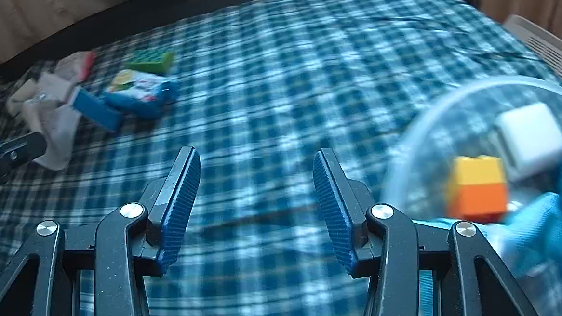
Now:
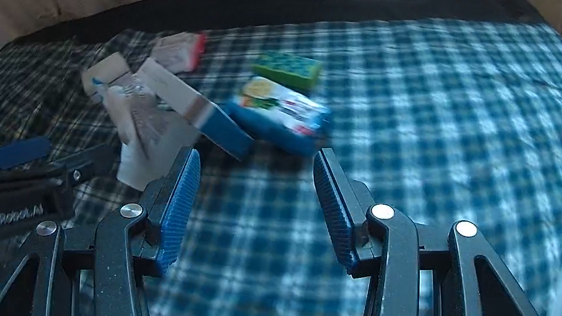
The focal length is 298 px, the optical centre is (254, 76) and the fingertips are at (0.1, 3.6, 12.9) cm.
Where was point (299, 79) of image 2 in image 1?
[155, 65]
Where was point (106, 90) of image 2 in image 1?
[21, 105]
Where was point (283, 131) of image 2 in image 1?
[138, 103]
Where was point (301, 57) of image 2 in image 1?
[161, 49]
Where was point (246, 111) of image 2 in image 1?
[115, 96]
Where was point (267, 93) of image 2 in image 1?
[128, 79]
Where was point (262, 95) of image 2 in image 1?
[124, 81]
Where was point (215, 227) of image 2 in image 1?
[98, 181]
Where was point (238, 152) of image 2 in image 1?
[113, 127]
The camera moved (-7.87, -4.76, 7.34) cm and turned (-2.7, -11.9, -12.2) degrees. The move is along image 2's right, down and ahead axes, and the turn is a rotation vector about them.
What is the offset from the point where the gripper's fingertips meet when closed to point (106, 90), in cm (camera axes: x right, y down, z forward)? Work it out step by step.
Same point in image 1: (21, 105)
Lens distortion: too large to triangulate
Depth by eye ≈ 26.5 cm
Right of the camera ≈ -14.5 cm
Down from the camera ≈ 1.4 cm
From the fingertips = (right, down, depth) − fingertips = (-14.5, 1.4, 26.5) − (0.1, 3.6, 12.9) = (-14.6, -2.2, 13.6) cm
Between the fingers? no
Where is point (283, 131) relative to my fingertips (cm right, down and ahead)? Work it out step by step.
Same point in image 1: (138, 103)
Lens distortion: too large to triangulate
Depth by eye ≈ 21.8 cm
Right of the camera = (x − centre x) × depth ÷ focal length = (283 − 254) × 21.8 ÷ 298 = 2.1 cm
Down from the camera = (y − centre y) × depth ÷ focal length = (131 − 76) × 21.8 ÷ 298 = 4.0 cm
From the fingertips = (right, down, depth) − fingertips = (2.1, 4.0, 21.8) − (0.1, 3.6, 12.9) = (2.0, 0.4, 8.9) cm
Between the fingers? no
